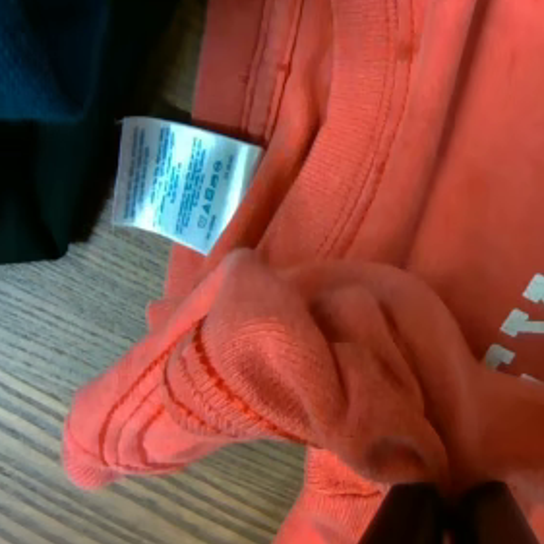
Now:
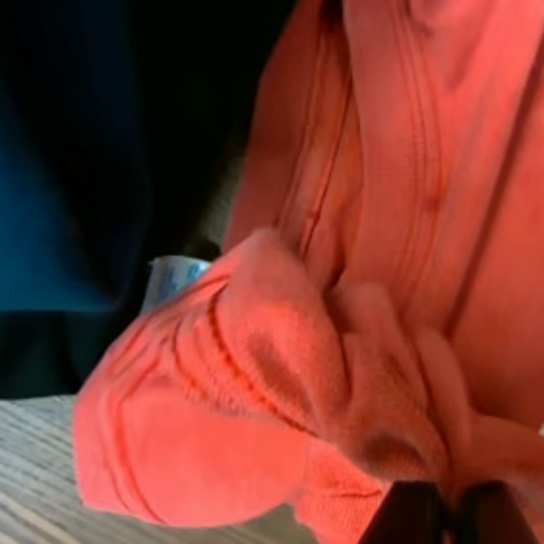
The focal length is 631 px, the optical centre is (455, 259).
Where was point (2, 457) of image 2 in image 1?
out of view
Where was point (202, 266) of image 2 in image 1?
[171, 123]
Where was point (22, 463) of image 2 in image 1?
[7, 335]
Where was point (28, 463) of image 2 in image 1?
[13, 335]
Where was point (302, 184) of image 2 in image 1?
[269, 35]
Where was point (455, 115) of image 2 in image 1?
out of view
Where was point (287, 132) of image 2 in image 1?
out of view
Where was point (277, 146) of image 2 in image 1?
out of view
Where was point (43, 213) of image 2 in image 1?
out of view
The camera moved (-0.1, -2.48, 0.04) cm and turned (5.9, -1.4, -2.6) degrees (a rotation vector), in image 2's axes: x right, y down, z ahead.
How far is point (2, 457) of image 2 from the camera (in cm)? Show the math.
In image 1: out of view, so can't triangulate
Estimated depth ≈ 18.2 cm
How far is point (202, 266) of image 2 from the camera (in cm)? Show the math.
In image 1: (171, 123)
Lens distortion: small
With the camera's turn undone = (171, 123) rotated by (-5.9, 1.4, 2.6) degrees = (199, 179)
Shift in y = 179 − 266 = -87 px
Pixels from centre = 179 − 259 = -80 px
Depth = (focal length × move down − pixels from centre × move ahead) / shift = (631 × (-2.48) − (-80) × 0.04) / (-87) = (-1564.88 − (-3.2)) / (-87) = -1561.68 / (-87) = 18.0 cm
